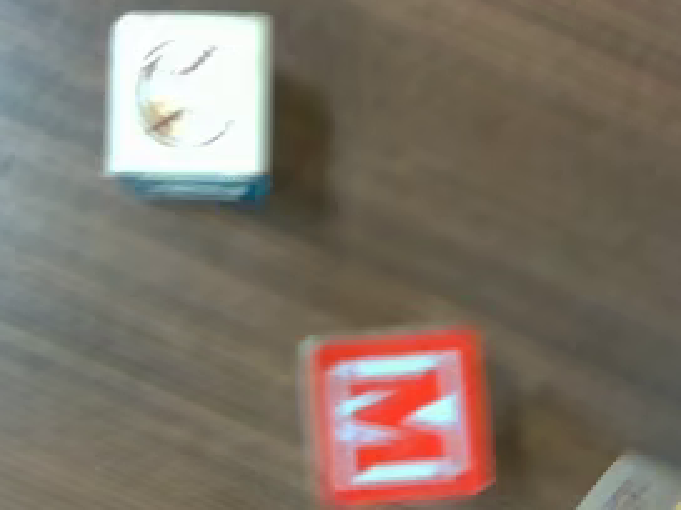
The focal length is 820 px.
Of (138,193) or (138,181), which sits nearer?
(138,181)

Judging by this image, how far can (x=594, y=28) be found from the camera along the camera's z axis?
7.51 inches

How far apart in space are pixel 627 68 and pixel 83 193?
0.411 ft

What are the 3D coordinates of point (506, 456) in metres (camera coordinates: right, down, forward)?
(0.036, 0.044, 0.183)

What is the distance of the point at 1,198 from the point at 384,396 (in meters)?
0.095

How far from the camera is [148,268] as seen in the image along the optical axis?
17.8cm

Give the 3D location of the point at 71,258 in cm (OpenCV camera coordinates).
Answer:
(-6.0, 0.1, 17.6)

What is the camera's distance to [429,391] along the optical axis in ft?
0.521

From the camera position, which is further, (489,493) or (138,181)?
(489,493)

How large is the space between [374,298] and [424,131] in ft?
0.129

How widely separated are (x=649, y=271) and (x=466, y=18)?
0.070 m

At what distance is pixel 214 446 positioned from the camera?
0.177 m

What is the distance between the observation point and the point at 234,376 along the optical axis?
0.585ft

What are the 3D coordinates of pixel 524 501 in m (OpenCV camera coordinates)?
(0.040, 0.054, 0.183)

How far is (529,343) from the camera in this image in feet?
0.607

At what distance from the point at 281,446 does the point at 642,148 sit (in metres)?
0.104

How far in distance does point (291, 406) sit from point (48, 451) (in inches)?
2.15

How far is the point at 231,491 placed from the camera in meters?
0.177

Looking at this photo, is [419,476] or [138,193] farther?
[138,193]

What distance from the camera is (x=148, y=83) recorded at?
151 mm

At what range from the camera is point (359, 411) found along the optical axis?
6.22 inches
